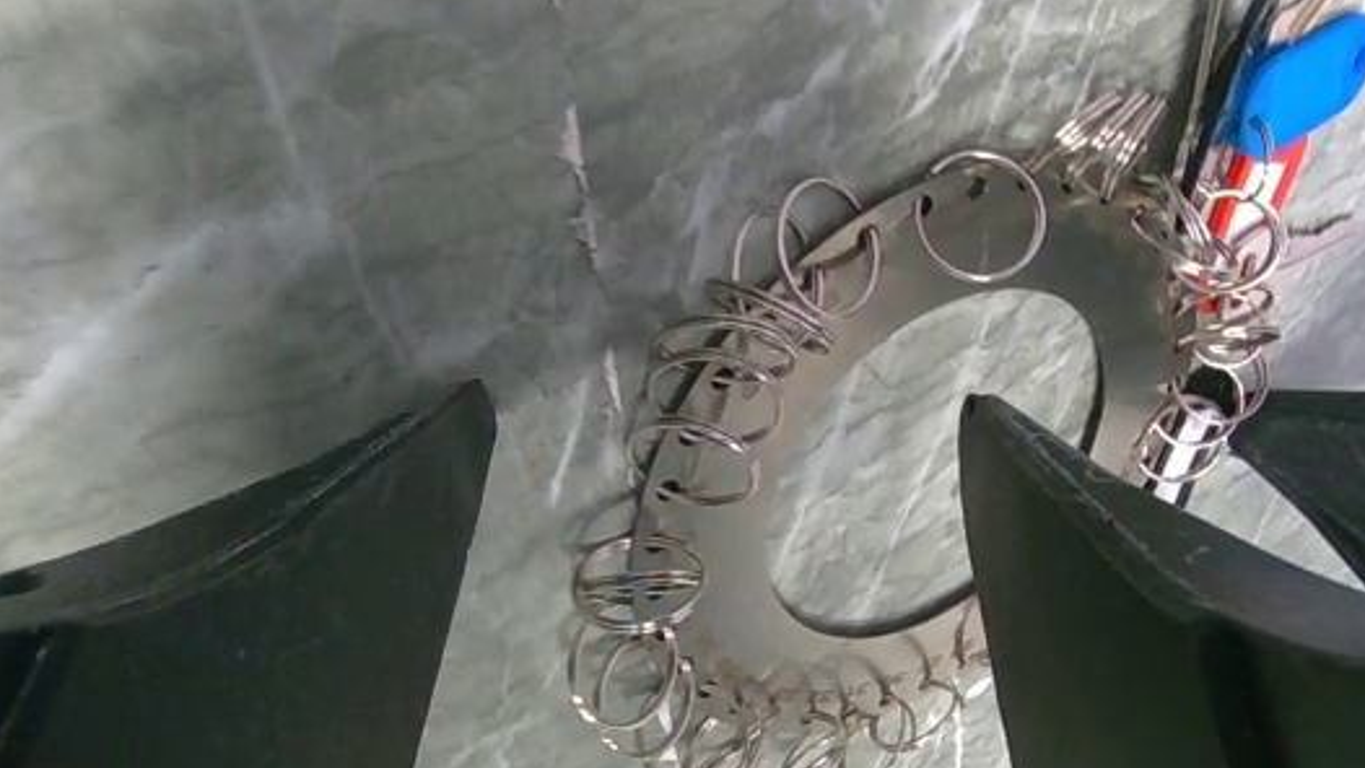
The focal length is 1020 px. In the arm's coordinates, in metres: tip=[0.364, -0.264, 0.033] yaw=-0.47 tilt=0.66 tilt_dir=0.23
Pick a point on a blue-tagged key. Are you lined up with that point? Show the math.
Blue-tagged key: at (1309, 79)
Spot straight below the gripper: (660, 347)
Gap right in the image ≈ 0.142 m
Gap up in the image ≈ 0.028 m
Image right, in the arm's axes = (cos(yaw), sin(yaw)) = (cos(-0.47), sin(-0.47)) = (0.892, -0.453)
Image up, in the arm's axes = (-sin(yaw), cos(yaw)) = (0.453, 0.892)
Move = gap right × image right + gap up × image up = 0.142 × (0.892, -0.453) + 0.028 × (0.453, 0.892) = (0.139, -0.039) m
Target = tip + move = (0.364, -0.264) + (0.139, -0.039) = (0.503, -0.303) m
Length of the move = √(0.139² + (-0.039)²) = 0.144 m
Lined up (within 0.02 m)? 0.144 ≥ 0.02, so no
